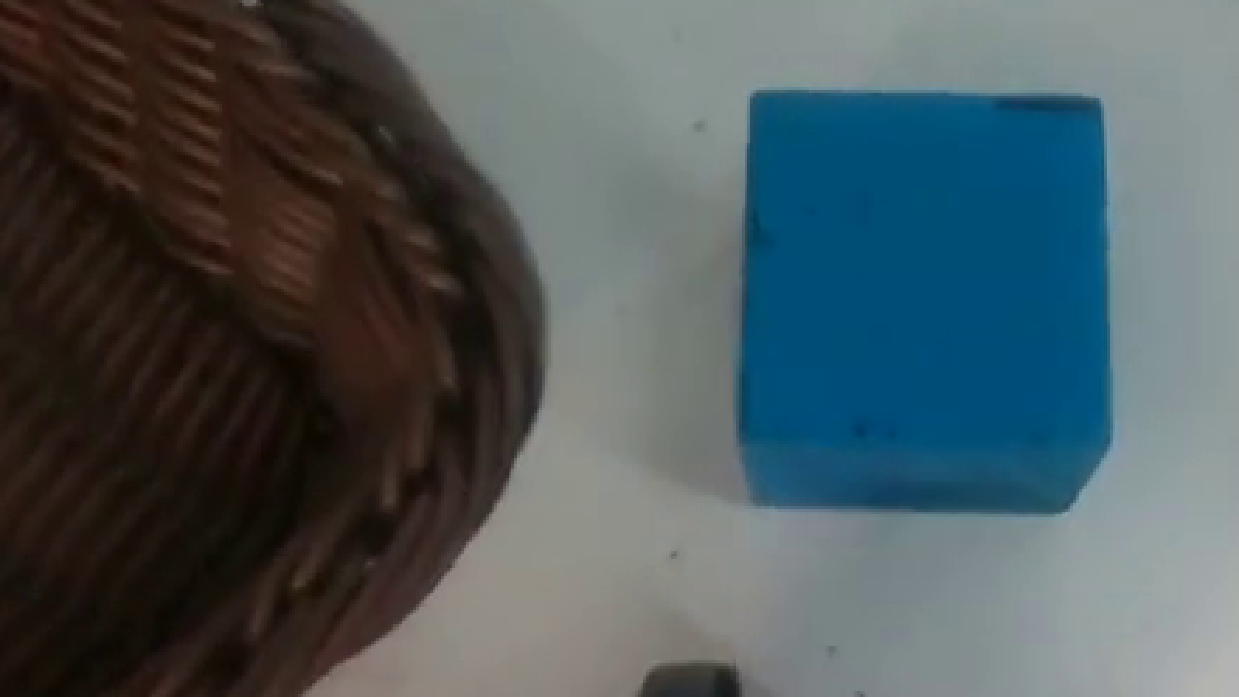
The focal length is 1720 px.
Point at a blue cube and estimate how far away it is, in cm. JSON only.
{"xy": [925, 302], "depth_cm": 22.4}
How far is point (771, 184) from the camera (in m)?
0.231
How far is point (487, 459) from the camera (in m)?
0.201
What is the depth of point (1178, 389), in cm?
26.8
